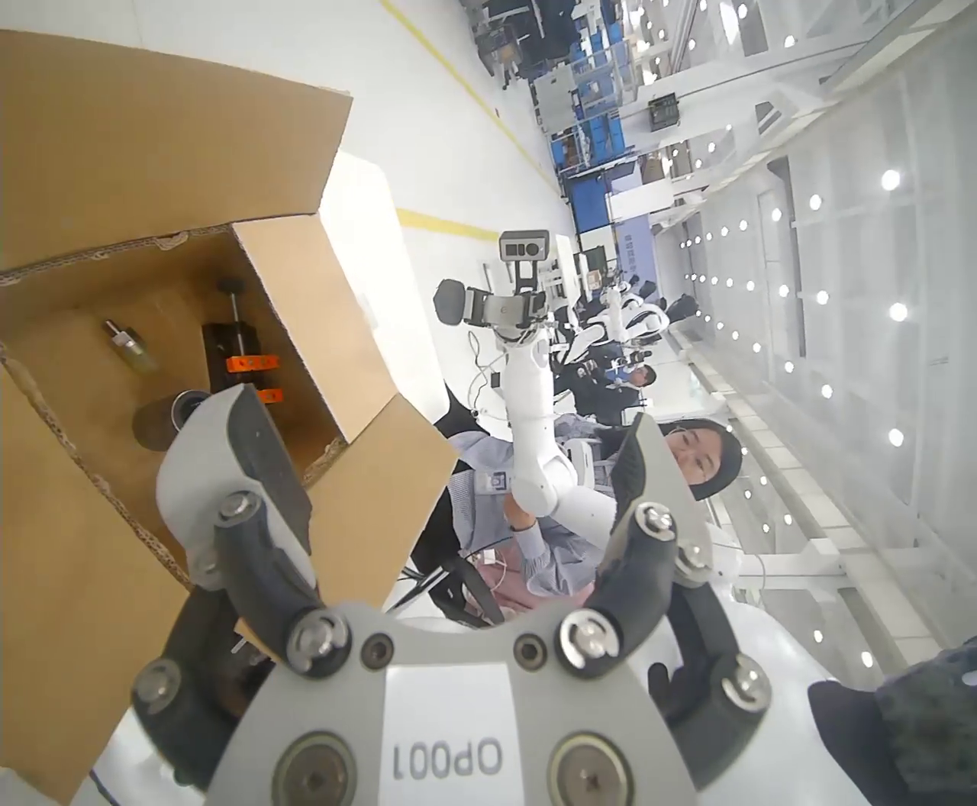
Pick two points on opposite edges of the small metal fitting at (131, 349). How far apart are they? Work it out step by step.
Real size ≈ 5.7 cm
Endpoints: (114, 322), (146, 373)
Size in pixels = √((146 − 114)² + (373 − 322)²) = 60 px
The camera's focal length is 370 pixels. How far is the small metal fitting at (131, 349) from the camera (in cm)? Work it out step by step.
Distance from the camera = focal length × real size ÷ size in pixels = 370 × 5.7 ÷ 60 = 35.1 cm
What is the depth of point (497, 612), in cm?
95.6
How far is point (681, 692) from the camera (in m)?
0.068
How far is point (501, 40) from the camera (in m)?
3.958
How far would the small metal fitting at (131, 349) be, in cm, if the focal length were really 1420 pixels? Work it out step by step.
Distance from the camera = focal length × real size ÷ size in pixels = 1420 × 5.7 ÷ 60 = 134.9 cm
